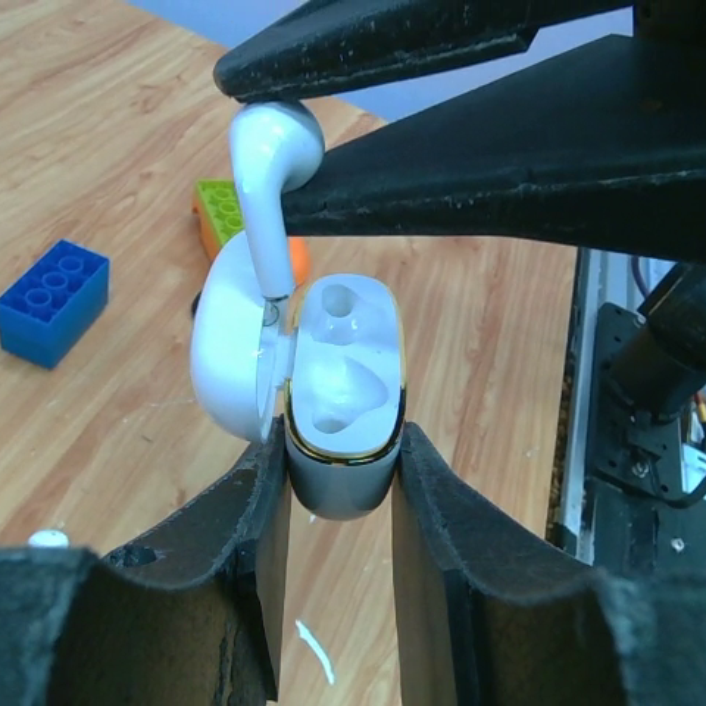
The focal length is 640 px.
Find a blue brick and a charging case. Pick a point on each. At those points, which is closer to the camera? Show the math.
Blue brick: pixel (47, 309), depth: about 34.7 cm
Charging case: pixel (328, 359), depth: about 12.0 cm
Compare the depths: 12.0 < 34.7
Closer to the camera: charging case
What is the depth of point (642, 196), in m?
0.081
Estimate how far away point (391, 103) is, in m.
0.712
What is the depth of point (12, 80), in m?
0.541
